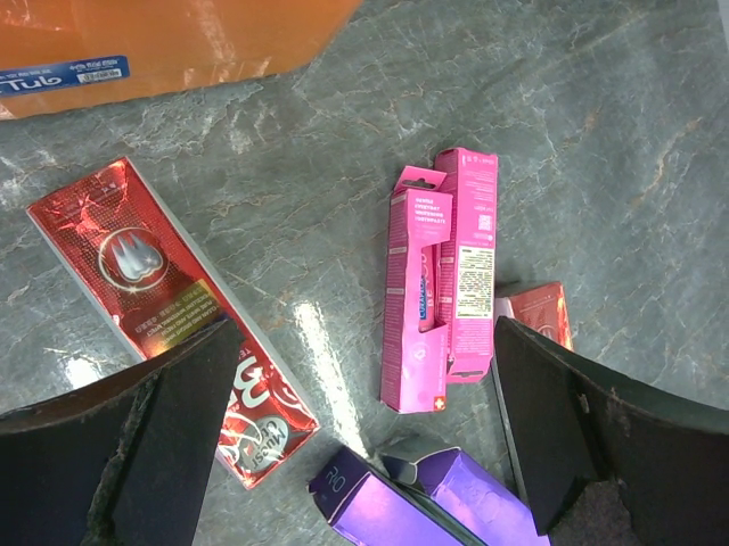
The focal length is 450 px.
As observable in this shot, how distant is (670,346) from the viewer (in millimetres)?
479

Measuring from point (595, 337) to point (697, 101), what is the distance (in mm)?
316

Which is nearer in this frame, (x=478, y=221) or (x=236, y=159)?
(x=236, y=159)

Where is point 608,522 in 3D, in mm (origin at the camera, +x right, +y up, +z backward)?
(43, -45, -80)

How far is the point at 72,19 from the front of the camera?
0.508 ft

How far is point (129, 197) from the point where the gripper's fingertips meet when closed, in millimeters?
166

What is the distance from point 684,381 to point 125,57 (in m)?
0.581

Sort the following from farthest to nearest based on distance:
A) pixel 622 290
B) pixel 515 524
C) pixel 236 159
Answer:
pixel 622 290 > pixel 515 524 > pixel 236 159

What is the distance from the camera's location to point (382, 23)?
1.141 feet

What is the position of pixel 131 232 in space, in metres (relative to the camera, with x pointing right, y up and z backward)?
(-0.129, 0.023, -0.239)

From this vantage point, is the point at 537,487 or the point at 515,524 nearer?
the point at 537,487

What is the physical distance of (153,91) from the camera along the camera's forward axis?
0.819 ft

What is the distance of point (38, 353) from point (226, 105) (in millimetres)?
190

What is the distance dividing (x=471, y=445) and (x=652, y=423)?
330 millimetres

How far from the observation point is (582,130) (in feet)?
1.423

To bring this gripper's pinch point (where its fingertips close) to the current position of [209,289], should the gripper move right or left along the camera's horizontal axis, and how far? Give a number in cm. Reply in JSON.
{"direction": "left", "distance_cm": 9.1}

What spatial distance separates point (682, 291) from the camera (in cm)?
49.1

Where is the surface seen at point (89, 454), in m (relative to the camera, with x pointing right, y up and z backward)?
(-0.045, -0.029, -0.071)

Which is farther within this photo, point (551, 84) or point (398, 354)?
point (551, 84)

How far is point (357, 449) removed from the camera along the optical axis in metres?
0.330

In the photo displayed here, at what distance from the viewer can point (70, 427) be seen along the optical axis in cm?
6.7

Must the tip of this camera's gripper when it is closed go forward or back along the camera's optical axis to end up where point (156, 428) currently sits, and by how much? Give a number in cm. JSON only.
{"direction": "back", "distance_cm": 5.7}

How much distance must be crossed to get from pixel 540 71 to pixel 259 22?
30.6 centimetres

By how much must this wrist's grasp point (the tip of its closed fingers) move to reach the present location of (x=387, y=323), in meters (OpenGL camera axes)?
(0.014, -0.018, -0.186)

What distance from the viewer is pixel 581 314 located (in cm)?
42.6

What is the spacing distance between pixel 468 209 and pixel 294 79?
0.520 ft

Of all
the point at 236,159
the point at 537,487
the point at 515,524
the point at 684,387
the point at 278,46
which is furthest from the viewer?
the point at 684,387
